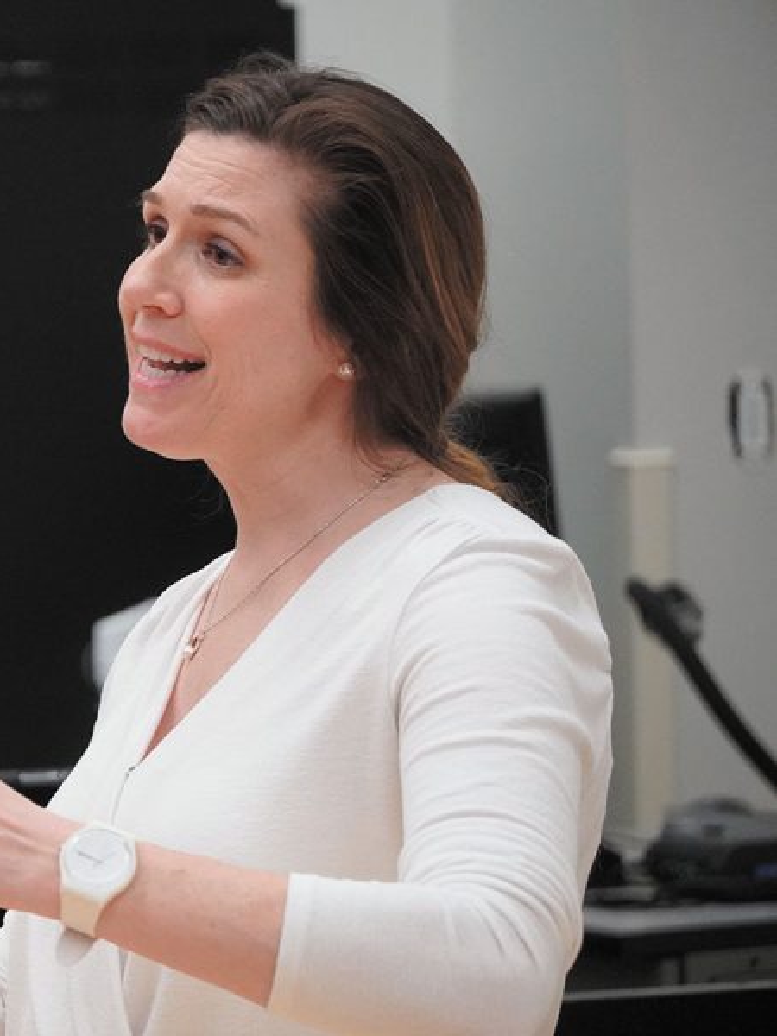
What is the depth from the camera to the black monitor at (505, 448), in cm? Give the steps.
Opposite edges: (536, 387), (554, 535)
Physical span across the view ≈ 21.6 cm
Apparent span = √((554 - 536)² + (535 - 387)²) = 149 px
Focal length ≈ 4070 px
Depth = focal length · physical span / apparent span = 4070 · 21.6 / 149 = 590.0 cm
